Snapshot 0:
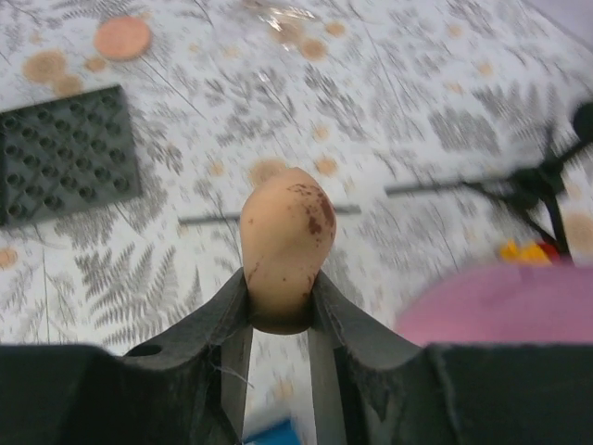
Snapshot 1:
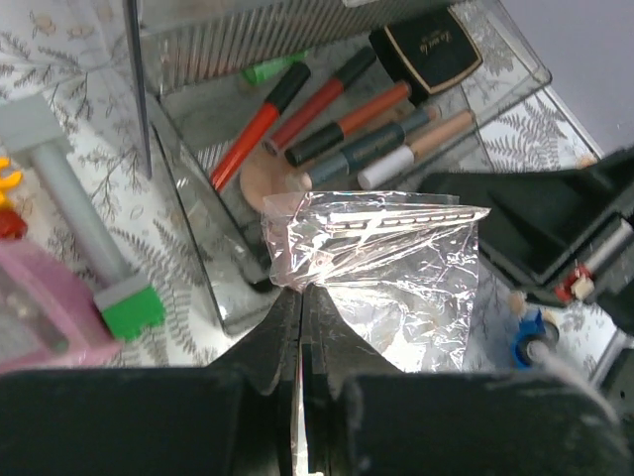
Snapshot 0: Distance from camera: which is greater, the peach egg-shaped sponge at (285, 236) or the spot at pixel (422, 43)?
the spot at pixel (422, 43)
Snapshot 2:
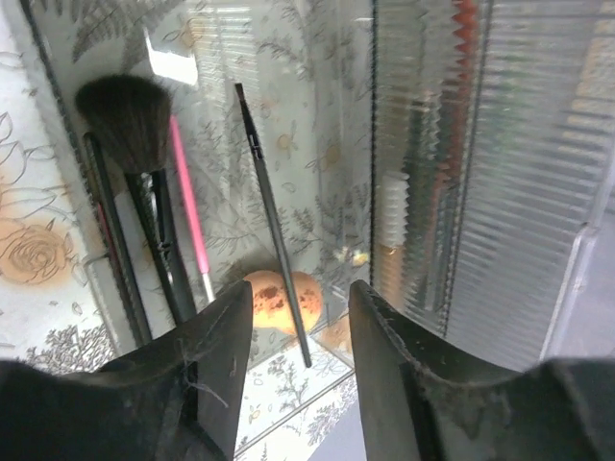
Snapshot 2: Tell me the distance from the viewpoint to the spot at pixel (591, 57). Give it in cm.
12.5 cm
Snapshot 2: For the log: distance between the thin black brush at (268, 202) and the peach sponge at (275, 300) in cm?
5.7 cm
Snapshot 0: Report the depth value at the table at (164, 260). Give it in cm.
35.0 cm
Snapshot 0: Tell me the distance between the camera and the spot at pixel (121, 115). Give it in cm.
39.4 cm
